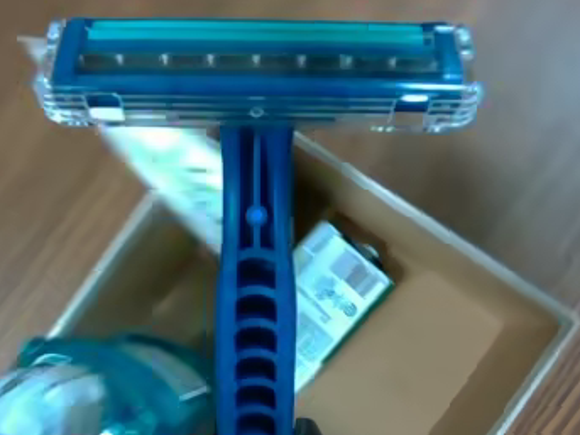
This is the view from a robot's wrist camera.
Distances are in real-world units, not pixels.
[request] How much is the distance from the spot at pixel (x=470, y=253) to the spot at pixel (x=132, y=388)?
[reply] 154 mm
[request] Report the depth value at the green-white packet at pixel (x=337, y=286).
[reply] 311 mm
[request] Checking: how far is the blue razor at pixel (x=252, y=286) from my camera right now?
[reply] 79 mm
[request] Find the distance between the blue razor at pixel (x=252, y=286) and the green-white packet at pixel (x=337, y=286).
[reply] 237 mm
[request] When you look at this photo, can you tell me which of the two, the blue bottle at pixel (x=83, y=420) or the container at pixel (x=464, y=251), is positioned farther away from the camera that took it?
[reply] the container
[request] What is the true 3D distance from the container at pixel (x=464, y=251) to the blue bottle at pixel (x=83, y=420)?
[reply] 167 mm
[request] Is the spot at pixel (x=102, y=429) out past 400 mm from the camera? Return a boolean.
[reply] false
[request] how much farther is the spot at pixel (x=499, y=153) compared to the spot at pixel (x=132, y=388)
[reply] 127 mm
